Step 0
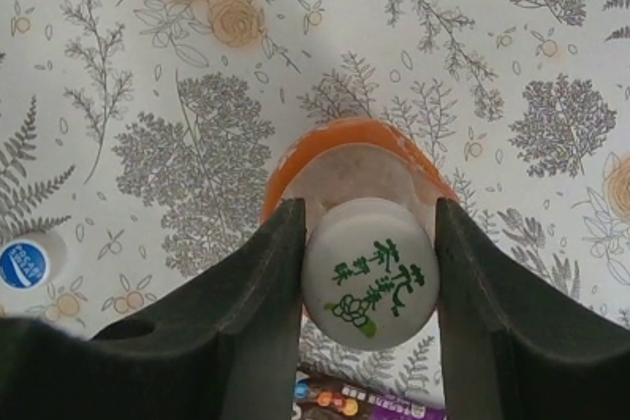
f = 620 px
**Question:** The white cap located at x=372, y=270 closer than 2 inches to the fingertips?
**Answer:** yes

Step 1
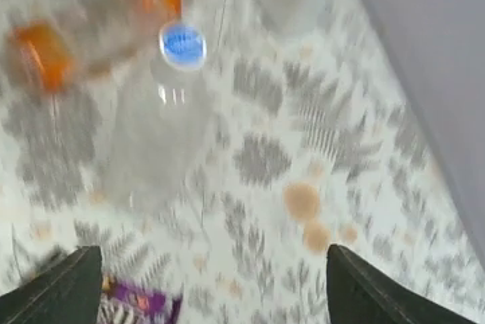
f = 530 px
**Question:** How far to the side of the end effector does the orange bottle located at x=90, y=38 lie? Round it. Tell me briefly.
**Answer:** 5 inches left, roughly.

